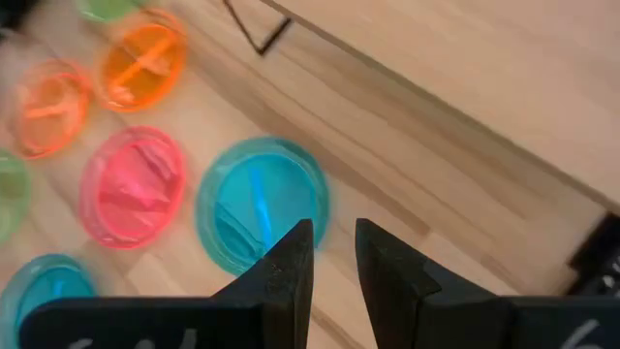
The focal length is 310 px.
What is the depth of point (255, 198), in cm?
36.0
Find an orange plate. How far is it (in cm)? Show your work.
Location: (145, 59)
Edge pixels: (106, 100), (180, 31)
Span in pixels = √((180 - 106)² + (100 - 31)²) = 101 px
Actual span ≈ 14.6 cm
Depth = focal length × actual span / span in pixels = 310 × 14.6 / 101 = 44.8 cm
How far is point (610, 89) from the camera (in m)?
0.165
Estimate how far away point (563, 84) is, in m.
0.171
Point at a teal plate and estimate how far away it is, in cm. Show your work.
Location: (263, 190)
Edge pixels: (197, 224), (324, 177)
Span in pixels = √((324 - 197)² + (224 - 177)²) = 135 px
Actual span ≈ 16.0 cm
Depth = focal length × actual span / span in pixels = 310 × 16.0 / 135 = 36.7 cm
